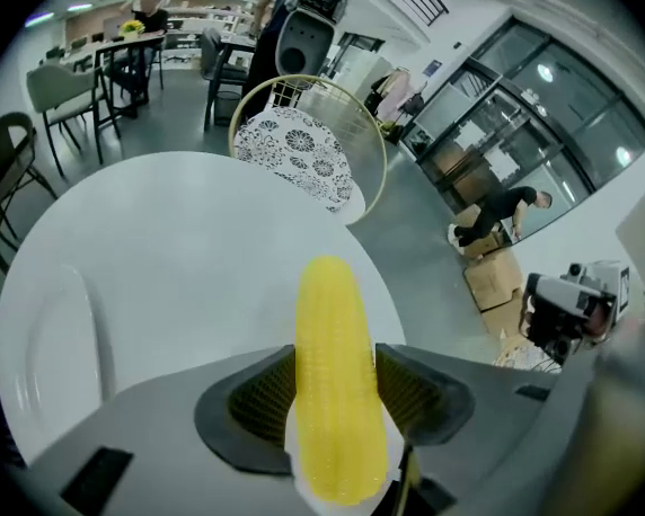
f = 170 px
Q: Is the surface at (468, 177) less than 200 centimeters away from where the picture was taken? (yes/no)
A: No
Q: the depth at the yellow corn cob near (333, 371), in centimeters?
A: The depth is 10.1 centimeters.
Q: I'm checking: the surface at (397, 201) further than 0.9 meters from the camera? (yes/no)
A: Yes
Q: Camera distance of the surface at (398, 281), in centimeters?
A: Maybe 135.4 centimeters.
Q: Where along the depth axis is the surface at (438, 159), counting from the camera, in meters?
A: It's roughly 2.844 meters from the lens.
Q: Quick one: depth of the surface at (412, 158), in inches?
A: Looks like 126.5 inches.
